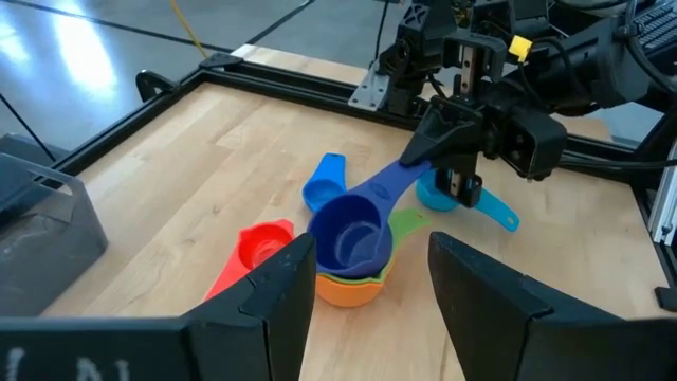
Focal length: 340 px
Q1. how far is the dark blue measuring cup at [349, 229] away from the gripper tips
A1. 21.5 centimeters

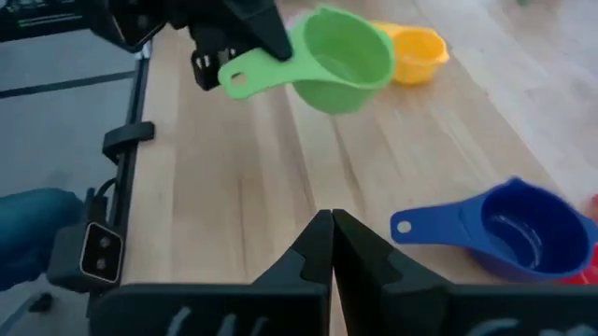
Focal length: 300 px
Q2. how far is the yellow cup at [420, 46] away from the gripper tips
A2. 32.9 centimeters

